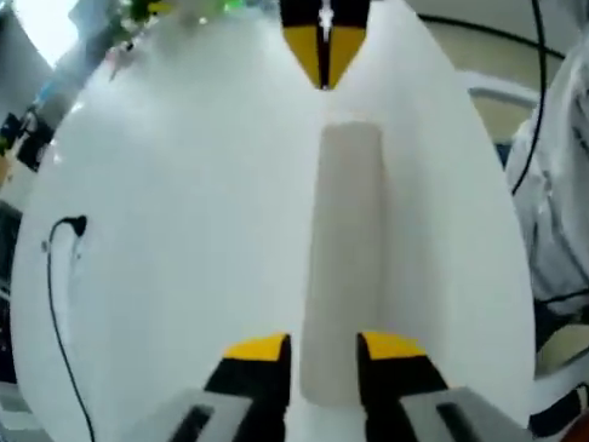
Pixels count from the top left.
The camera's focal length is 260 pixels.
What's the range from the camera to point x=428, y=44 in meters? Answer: I'd estimate 0.298 meters.
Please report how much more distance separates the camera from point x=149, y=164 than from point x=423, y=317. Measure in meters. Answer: About 0.140 meters further away.
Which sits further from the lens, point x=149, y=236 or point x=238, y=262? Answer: That would be point x=149, y=236.
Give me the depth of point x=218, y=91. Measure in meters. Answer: Roughly 0.340 meters from the viewpoint.
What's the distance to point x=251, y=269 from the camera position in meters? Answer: About 0.226 meters.
